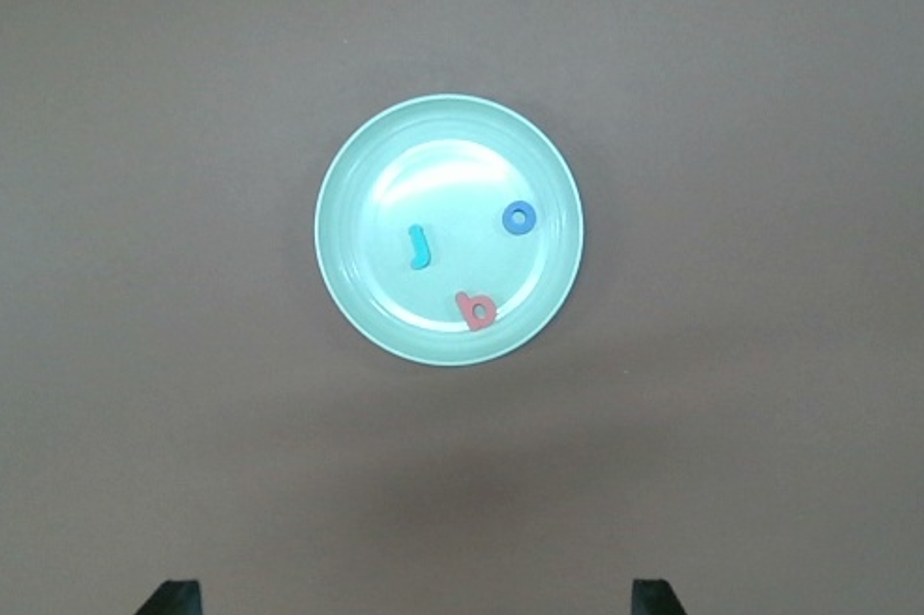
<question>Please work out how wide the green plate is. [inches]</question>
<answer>About 7.7 inches</answer>
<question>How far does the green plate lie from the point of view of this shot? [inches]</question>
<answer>About 21.7 inches</answer>
